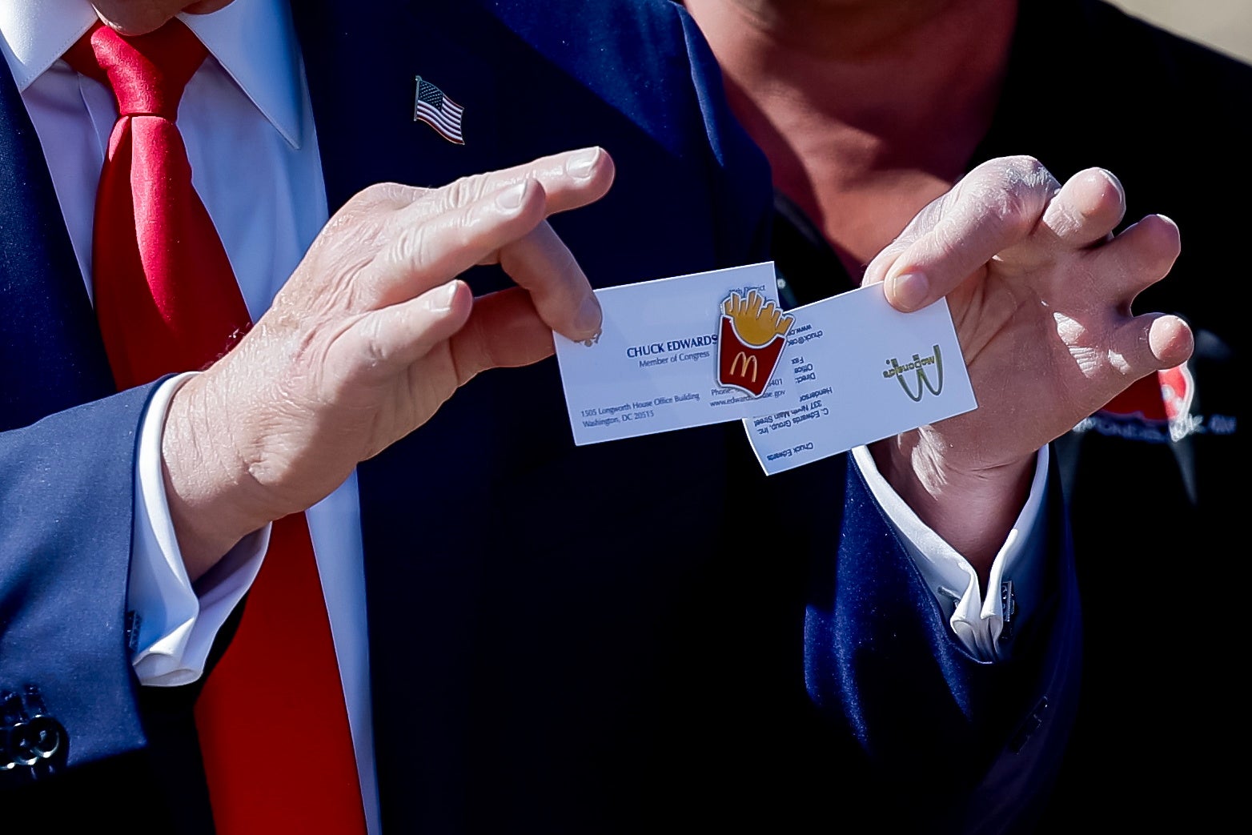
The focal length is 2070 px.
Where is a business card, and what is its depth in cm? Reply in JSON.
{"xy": [679, 355], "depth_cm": 80.2}
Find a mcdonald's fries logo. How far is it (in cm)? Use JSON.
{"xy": [750, 342], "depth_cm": 80.0}
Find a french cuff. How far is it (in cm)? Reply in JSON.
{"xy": [164, 577], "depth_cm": 77.8}
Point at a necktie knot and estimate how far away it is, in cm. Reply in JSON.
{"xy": [140, 66], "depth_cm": 84.8}
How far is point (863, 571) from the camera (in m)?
0.91
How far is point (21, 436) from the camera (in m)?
0.79
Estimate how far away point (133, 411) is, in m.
0.77
